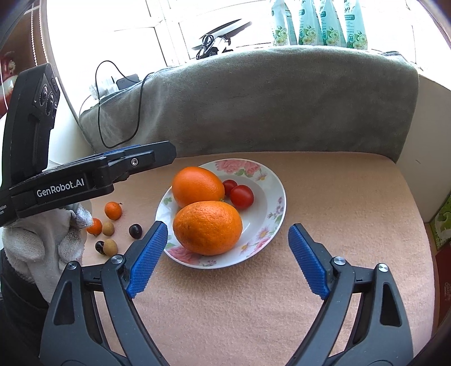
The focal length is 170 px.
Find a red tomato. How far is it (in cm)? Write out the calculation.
Position in the image: (241, 196)
Edges: (235, 186), (248, 207)
Size in the image = √((248 - 235)² + (207 - 186)²) = 25 px
Actual size ≈ 3.2 cm
Distance from the camera = focal length × actual size / size in the image = 170 × 3.2 / 25 = 21.8 cm
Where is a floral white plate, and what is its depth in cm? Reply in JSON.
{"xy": [263, 219], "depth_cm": 20.3}
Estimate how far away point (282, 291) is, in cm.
14.5
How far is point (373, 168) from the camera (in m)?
0.215
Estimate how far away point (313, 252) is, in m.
0.077
